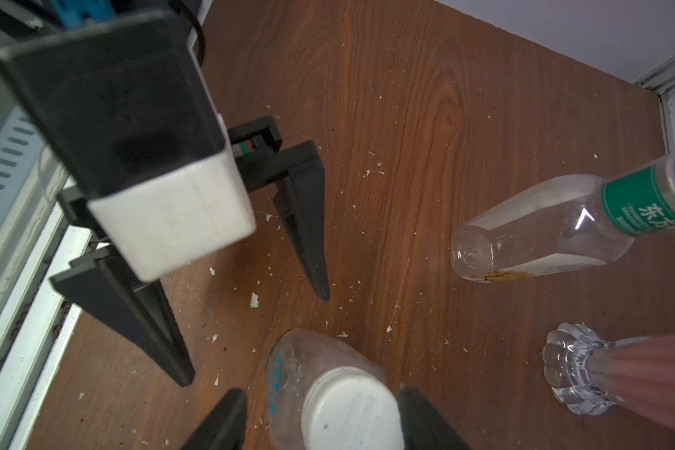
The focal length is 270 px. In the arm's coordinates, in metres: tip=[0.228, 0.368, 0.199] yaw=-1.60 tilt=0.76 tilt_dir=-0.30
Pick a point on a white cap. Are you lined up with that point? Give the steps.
White cap: at (352, 432)
Spot straight below the gripper: (267, 355)
Gap right in the picture ~ 0.020 m
Gap up in the picture ~ -0.014 m
Picture right, in the arm's axes = (cos(yaw), sin(yaw)) = (cos(-1.60), sin(-1.60)) = (-0.029, -1.000)
Picture up, in the arm's axes = (-sin(yaw), cos(yaw)) = (1.000, -0.029)
Move = gap right * picture right + gap up * picture up = 0.020 * (-0.029, -1.000) + (-0.014) * (1.000, -0.029) = (-0.015, -0.020) m
Target = tip + move = (0.228, 0.368) + (-0.015, -0.020) = (0.213, 0.348) m
Distance to move = sqrt((-0.015)**2 + (-0.020)**2) = 0.025 m
Lined up (within 0.02 m)? 0.025 >= 0.02, so no
